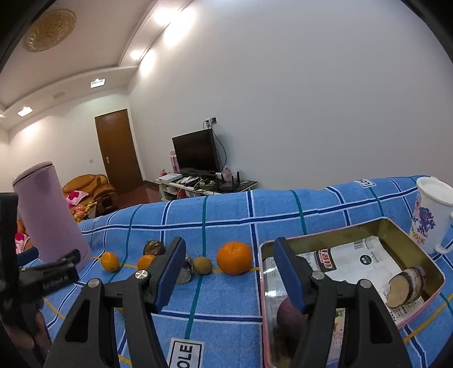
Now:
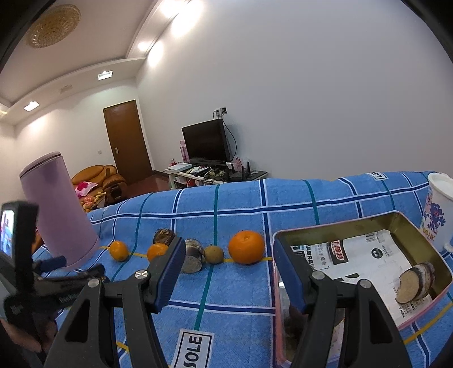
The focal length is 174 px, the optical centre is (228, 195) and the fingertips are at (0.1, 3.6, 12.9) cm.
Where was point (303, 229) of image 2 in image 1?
[291, 239]
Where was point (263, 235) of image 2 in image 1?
[251, 246]
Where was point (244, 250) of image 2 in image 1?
[232, 261]
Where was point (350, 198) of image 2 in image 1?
[337, 206]
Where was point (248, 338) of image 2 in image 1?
[238, 346]
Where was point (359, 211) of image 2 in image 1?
[347, 219]
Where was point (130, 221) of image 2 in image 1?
[120, 232]
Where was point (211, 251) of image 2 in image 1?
[199, 262]
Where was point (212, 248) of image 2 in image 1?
[201, 259]
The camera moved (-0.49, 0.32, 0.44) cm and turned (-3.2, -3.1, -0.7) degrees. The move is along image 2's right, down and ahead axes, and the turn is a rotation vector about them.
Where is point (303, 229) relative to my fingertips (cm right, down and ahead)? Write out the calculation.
Match in image 1: (291, 239)
Lens distortion: small
Without the rotation = (291, 239) rotated by (3.2, 3.1, 0.7) degrees = (300, 230)
Shift in x = 300 - 303 = -3 px, too small to triangulate
Depth by eye ≈ 19.6 cm
Right of the camera ≈ 9.2 cm
Down from the camera ≈ 4.2 cm
From the fingertips = (right, down, depth) - fingertips = (9.2, 4.2, 19.6) - (0.1, 3.6, 12.9) = (9.1, 0.6, 6.7) cm
Between the fingers? no
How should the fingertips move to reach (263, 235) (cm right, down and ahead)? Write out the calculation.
Match in image 1: (251, 246)
Lens distortion: small
Without the rotation = (251, 246) rotated by (3.2, 3.1, 0.7) degrees = (260, 236)
Shift in x = 260 - 263 = -3 px, too small to triangulate
Depth by eye ≈ 24.6 cm
Right of the camera ≈ 5.2 cm
Down from the camera ≈ 6.0 cm
From the fingertips = (right, down, depth) - fingertips = (5.2, 6.0, 24.6) - (0.1, 3.6, 12.9) = (5.1, 2.4, 11.7) cm
Between the fingers? no
